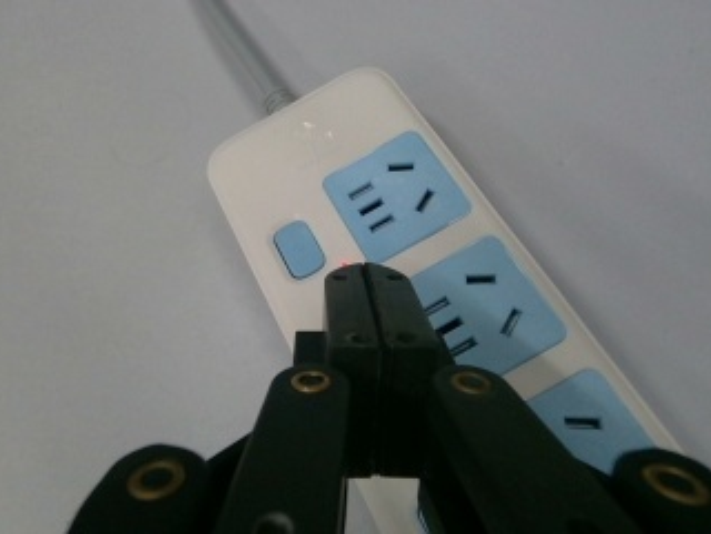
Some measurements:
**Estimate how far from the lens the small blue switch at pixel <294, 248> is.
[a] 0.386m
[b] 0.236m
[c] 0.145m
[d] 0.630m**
c

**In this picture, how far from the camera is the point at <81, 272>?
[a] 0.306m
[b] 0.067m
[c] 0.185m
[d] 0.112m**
c

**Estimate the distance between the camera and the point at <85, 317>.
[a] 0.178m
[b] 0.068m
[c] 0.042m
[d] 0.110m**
a

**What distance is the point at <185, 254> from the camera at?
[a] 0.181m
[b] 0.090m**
a

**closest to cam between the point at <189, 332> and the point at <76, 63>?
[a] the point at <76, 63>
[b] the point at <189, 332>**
b

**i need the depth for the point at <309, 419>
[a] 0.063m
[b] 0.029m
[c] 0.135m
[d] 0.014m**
a

